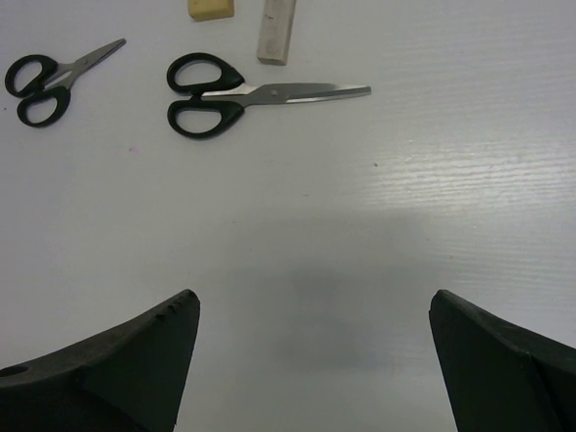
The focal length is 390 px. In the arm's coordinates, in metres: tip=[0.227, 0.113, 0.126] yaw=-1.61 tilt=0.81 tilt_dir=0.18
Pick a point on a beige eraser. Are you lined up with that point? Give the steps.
Beige eraser: at (276, 31)
Going straight down, the gripper lands at: (357, 259)
Offset right in the image: about -0.057 m
Offset up in the image: about 0.165 m
Image right, in the arm's axes = (cos(yaw), sin(yaw)) = (cos(-1.61), sin(-1.61)) = (-0.039, -0.999)
Image up, in the arm's axes = (-sin(yaw), cos(yaw)) = (0.999, -0.039)
Move = offset right * image right + offset up * image up = -0.057 * (-0.039, -0.999) + 0.165 * (0.999, -0.039) = (0.167, 0.051) m
New position = tip + move = (0.227, 0.113) + (0.167, 0.051) = (0.394, 0.164) m
Length of the move = sqrt(0.167^2 + 0.051^2) = 0.175 m
Lined up (within 0.02 m)? 0.175 >= 0.02, so no
